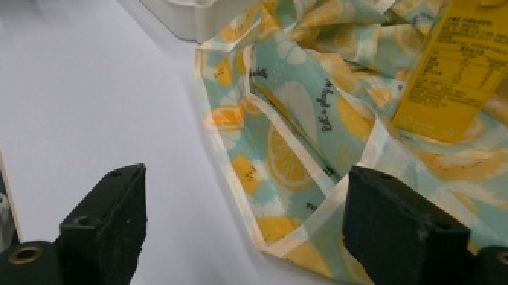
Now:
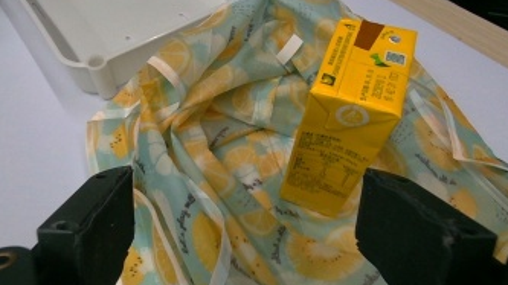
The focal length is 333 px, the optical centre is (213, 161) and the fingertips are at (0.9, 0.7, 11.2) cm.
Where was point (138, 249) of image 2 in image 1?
[250, 160]
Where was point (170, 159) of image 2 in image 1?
[302, 51]
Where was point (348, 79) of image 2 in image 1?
out of view
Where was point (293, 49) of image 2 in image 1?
out of view
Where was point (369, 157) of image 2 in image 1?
out of view
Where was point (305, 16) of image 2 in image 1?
out of view
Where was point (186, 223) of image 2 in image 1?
[329, 99]
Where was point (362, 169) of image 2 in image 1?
out of view
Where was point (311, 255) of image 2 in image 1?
[444, 165]
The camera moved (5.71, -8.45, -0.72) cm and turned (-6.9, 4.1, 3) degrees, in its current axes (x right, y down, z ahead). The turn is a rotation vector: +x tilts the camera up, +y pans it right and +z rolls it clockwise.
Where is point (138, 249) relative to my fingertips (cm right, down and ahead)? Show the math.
Match in image 1: (250, 160)
Lens distortion: small
With the camera's turn undone = (250, 160) rotated by (6.9, -4.1, -3) degrees = (225, 118)
Disparity in y = 118 - 249 = -131 px
Pixels from centre = 118 - 161 = -43 px
Depth = (focal length * move down - pixels from centre * move ahead) / disparity = (333 * (-8.45) - (-43) * (-0.72)) / (-131) = (-2813.85 - 30.96) / (-131) = -2844.81 / (-131) = 21.7 cm
Right of the camera = (x - centre x) * depth / focal length = (138 - 213) * 21.7 / 333 = -4.9 cm
Down from the camera = (y - centre y) * depth / focal length = (249 - 161) * 21.7 / 333 = 5.7 cm
From the fingertips = (right, down, depth) - fingertips = (-4.9, 5.7, 21.7) - (0.9, 0.7, 11.2) = (-5.8, 5.0, 10.5) cm
Between the fingers? no
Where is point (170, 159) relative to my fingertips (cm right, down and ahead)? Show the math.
Match in image 1: (302, 51)
Lens distortion: small
With the camera's turn undone = (302, 51) rotated by (6.9, -4.1, -3) degrees = (274, 3)
Disparity in y = 3 - 159 = -156 px
Pixels from centre = 3 - 161 = -158 px
Depth = (focal length * move down - pixels from centre * move ahead) / disparity = (333 * (-8.45) - (-158) * (-0.72)) / (-156) = (-2813.85 - 113.76) / (-156) = -2927.61 / (-156) = 18.8 cm
Right of the camera = (x - centre x) * depth / focal length = (170 - 213) * 18.8 / 333 = -2.4 cm
Down from the camera = (y - centre y) * depth / focal length = (159 - 161) * 18.8 / 333 = -0.1 cm
From the fingertips = (right, down, depth) - fingertips = (-2.4, -0.1, 18.8) - (0.9, 0.7, 11.2) = (-3.3, -0.8, 7.6) cm
Between the fingers? no
